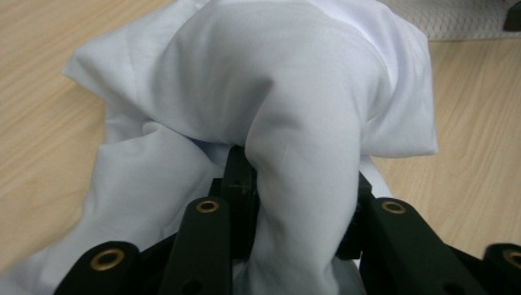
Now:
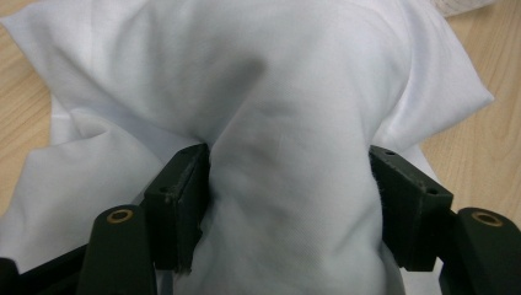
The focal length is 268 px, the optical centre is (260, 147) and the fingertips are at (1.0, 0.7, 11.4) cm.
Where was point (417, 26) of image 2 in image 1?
[400, 58]
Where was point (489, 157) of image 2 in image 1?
[447, 174]
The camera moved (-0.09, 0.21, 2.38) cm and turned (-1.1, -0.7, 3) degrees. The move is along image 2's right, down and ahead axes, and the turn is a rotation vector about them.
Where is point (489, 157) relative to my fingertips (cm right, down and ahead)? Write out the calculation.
Match in image 1: (447, 174)
Lens distortion: small
With the camera's turn undone = (447, 174) rotated by (1.1, 0.7, -3) degrees = (453, 159)
Shift in x = 453 - 489 = -36 px
Pixels from centre = 453 - 260 = 193 px
Depth = (focal length * move right - pixels from centre * move ahead) / shift = (268 * (-0.09) - 193 * 2.38) / (-36) = (-24.12 - 459.34) / (-36) = -483.46 / (-36) = 13.4 cm
Right of the camera ~ 11.6 cm
Down from the camera ~ 0.5 cm
From the fingertips = (right, down, depth) - fingertips = (11.6, 0.5, 13.4) - (1.0, 0.7, 11.4) = (10.6, -0.2, 2.0) cm
Between the fingers? no
